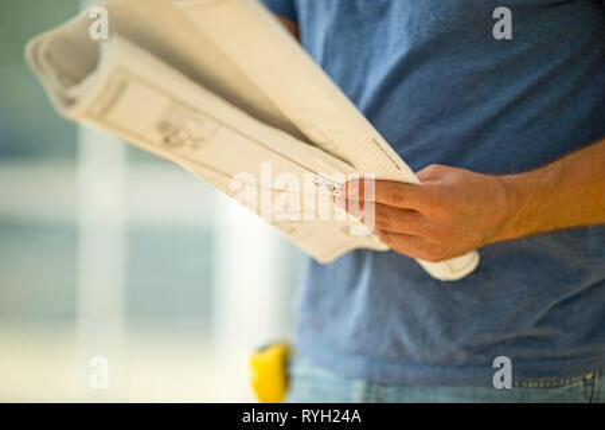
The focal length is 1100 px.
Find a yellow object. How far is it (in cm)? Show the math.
Pixel: (270, 372)
Edge pixels: (266, 402), (274, 343)
Span in the image = sqrt((274 - 266)^2 + (402 - 343)^2) = 60 px
Actual span: about 6.5 cm
Distance from the camera = focal length * actual span / span in the image = 1100 * 6.5 / 60 = 119.2 cm
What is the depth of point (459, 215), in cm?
91.1
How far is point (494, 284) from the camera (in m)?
1.02
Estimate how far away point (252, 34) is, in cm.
75.8
